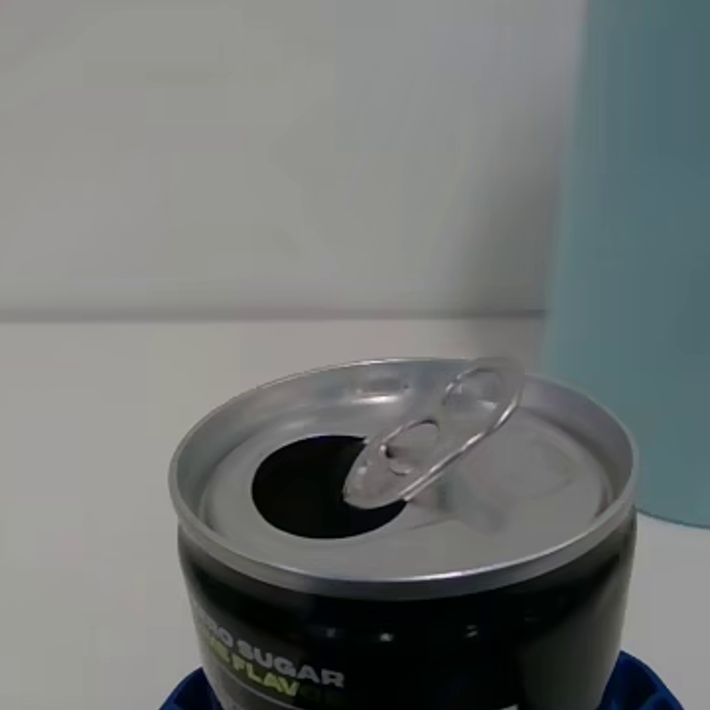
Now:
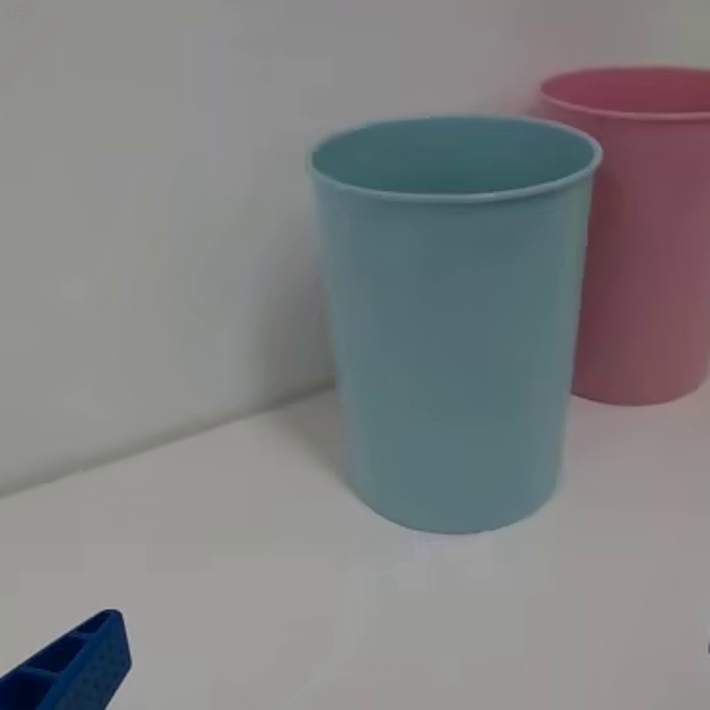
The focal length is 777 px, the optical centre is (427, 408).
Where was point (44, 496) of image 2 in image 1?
[180, 332]
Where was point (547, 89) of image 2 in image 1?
out of view
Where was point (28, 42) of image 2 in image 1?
out of view
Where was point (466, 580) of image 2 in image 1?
[650, 584]
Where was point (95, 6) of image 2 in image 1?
out of view
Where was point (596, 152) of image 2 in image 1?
out of view
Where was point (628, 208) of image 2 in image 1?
out of view
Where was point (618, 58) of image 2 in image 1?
out of view
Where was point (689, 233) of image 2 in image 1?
out of view
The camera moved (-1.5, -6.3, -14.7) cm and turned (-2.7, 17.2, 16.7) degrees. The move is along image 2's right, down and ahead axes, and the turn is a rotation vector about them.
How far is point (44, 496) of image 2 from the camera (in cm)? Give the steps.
Same point in image 1: (180, 332)
Lens distortion: small
Corrected for the turn = (180, 332) rotated by (2.7, -17.2, -16.7) degrees = (-132, 404)
Disparity in x = -132 - 44 = -176 px
Pixels from centre = -132 - 427 = -559 px
Depth = (focal length * move right - pixels from centre * move ahead) / disparity = (777 * (-1.5) - (-559) * (-14.7)) / (-176) = (-1165.5 - 8217.3) / (-176) = -9382.8 / (-176) = 53.3 cm
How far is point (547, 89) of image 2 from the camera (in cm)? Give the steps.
Same point in image 1: out of view, so can't triangulate
Depth by eye: about 57.2 cm
